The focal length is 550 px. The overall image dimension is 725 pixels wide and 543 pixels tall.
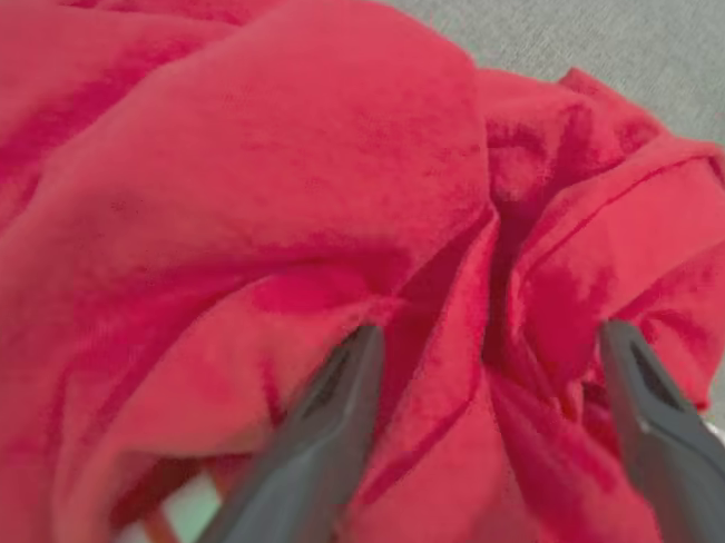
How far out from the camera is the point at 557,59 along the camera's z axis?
216 mm

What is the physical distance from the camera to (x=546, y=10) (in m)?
0.228

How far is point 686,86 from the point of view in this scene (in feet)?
0.740

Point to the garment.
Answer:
(234, 140)

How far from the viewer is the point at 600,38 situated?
0.745 ft

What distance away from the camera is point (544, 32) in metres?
0.222

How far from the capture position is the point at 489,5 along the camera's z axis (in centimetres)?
22.3

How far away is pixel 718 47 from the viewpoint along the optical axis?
0.244m
